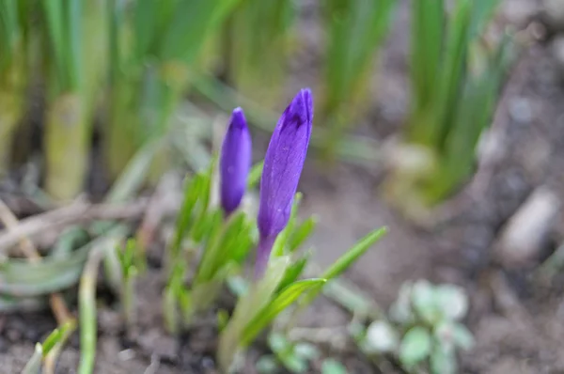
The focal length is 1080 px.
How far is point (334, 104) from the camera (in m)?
0.335
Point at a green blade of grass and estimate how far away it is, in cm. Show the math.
Location: (278, 306)
Opposite edges: (241, 338), (321, 278)
Size in the image = √((321 − 241)² + (338 − 278)²) = 100 px
Physical size ≈ 2.2 cm
Distance = focal length × physical size ÷ size in the image = 1080 × 2.2 ÷ 100 = 23.8 cm
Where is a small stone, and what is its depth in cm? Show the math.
Location: (527, 228)
Opposite edges: (504, 265), (552, 192)
Size in the image = √((552 − 504)² + (265 − 192)²) = 87 px
Physical size ≈ 2.5 cm
Distance = focal length × physical size ÷ size in the image = 1080 × 2.5 ÷ 87 = 31.0 cm
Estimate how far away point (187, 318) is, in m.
0.262
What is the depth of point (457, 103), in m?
0.297
